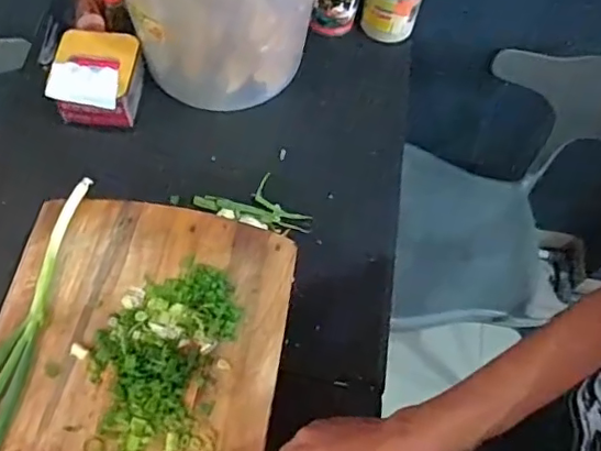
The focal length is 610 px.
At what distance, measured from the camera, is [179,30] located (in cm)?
74.7

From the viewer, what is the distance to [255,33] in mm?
771

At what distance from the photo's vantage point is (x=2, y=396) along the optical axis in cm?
55.9

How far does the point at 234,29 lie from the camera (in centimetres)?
74.5

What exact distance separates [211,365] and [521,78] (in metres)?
0.807

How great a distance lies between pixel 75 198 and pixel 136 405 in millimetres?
228

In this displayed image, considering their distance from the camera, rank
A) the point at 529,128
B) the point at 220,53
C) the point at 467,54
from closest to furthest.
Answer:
the point at 220,53 < the point at 467,54 < the point at 529,128

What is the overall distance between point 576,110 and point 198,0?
2.549 ft

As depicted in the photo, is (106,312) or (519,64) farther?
(519,64)

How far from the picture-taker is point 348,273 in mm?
804

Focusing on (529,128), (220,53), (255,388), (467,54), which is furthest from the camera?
(529,128)

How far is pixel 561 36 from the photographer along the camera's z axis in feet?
3.306

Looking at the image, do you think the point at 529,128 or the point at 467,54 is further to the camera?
the point at 529,128

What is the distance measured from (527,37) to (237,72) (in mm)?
509

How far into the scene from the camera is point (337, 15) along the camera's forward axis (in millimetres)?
942

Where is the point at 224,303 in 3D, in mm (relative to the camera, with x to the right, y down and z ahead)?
(-76, 76, 606)

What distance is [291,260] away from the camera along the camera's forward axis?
63.9 centimetres

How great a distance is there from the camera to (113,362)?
1.876 feet

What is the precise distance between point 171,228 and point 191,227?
21mm

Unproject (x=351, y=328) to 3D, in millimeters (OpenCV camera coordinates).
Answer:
(61, 126, 773)

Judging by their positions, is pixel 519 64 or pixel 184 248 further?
pixel 519 64

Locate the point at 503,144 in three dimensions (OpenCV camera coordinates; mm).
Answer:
(402, -164, 1253)

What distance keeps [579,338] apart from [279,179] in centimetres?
47.1
